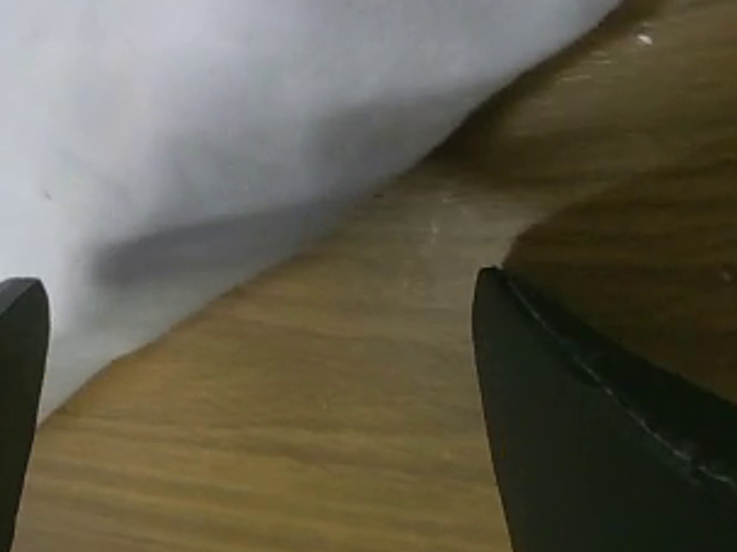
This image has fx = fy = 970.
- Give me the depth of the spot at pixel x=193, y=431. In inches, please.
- Measured from the camera, the spot at pixel x=193, y=431 is 8.6 in away.
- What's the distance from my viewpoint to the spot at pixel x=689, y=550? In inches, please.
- The spot at pixel x=689, y=550 sits 2.9 in from the camera.
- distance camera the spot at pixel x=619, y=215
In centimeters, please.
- Looking through the camera, the spot at pixel x=619, y=215 is about 14.1 cm away.
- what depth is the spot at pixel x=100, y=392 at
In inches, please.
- The distance from the camera to the spot at pixel x=100, y=392 is 9.3 in.
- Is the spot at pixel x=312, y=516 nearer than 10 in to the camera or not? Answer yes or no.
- yes
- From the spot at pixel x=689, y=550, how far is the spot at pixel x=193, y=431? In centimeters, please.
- The distance separating the spot at pixel x=689, y=550 and the spot at pixel x=193, y=431 is roughly 15.9 cm.
